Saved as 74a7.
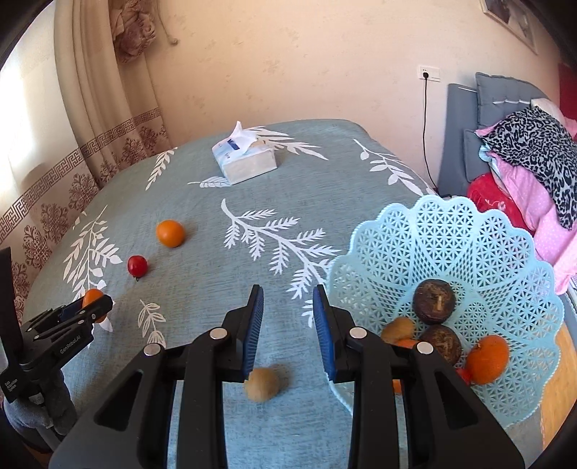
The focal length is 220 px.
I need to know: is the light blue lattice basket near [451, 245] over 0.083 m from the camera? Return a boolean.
True

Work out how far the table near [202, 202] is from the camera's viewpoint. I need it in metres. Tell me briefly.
The depth at the table near [202, 202] is 0.343 m.

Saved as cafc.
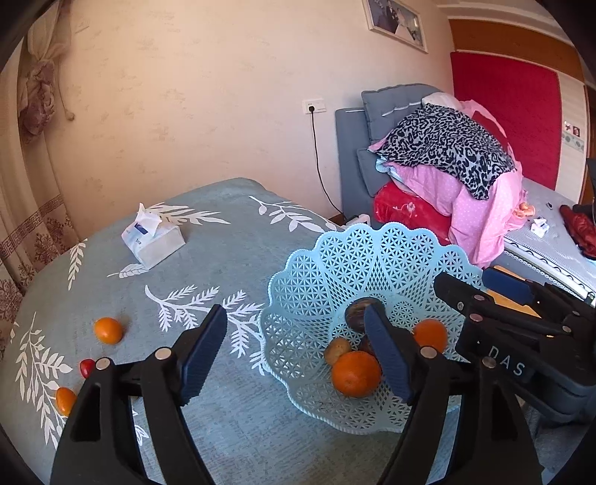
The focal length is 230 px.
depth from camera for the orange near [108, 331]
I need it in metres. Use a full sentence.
Along the camera's viewing axis, the orange near [108, 331] is 0.208 m out.

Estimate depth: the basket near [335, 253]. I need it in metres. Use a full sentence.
Looking through the camera, the basket near [335, 253] is about 0.260 m away.

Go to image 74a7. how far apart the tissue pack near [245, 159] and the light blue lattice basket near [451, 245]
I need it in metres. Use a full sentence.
The actual distance between the tissue pack near [245, 159] and the light blue lattice basket near [451, 245] is close to 0.323 m.

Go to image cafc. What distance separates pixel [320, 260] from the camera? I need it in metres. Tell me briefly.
The depth of pixel [320, 260] is 0.255 m.

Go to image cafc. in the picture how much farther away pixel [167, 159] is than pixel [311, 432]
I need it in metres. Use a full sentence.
The depth gap between pixel [311, 432] and the farther pixel [167, 159] is 0.815 m.

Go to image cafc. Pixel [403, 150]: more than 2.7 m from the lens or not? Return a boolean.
False

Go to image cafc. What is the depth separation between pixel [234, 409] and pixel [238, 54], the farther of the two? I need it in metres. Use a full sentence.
The additional distance from the camera to pixel [238, 54], beyond pixel [234, 409], is 0.716 m.

